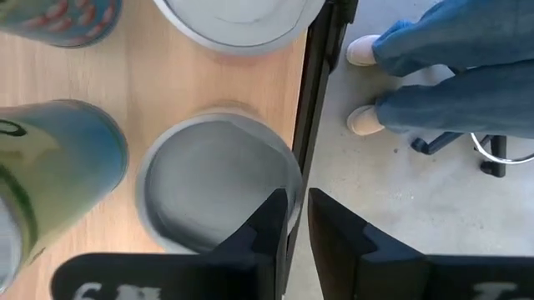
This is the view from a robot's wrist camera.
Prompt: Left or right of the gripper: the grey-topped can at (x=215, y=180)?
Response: left

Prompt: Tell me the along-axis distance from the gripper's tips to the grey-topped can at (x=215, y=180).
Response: 0.029 meters

